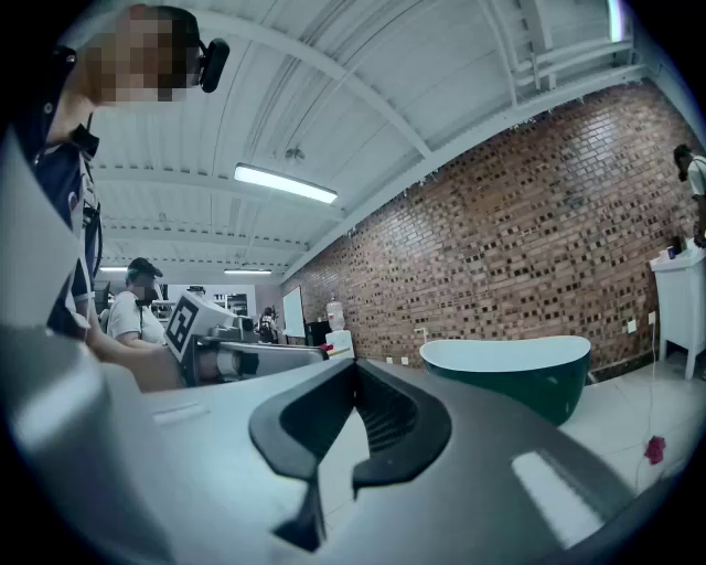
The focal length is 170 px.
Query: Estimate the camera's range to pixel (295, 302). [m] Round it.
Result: approx. 2.91 m
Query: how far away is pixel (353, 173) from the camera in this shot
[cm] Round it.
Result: approx. 209 cm
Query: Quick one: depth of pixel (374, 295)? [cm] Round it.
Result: approx. 231 cm
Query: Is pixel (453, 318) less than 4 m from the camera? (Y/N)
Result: Y
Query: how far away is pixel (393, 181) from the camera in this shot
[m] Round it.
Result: approx. 2.07 m
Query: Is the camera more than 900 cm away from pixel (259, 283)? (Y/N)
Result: N
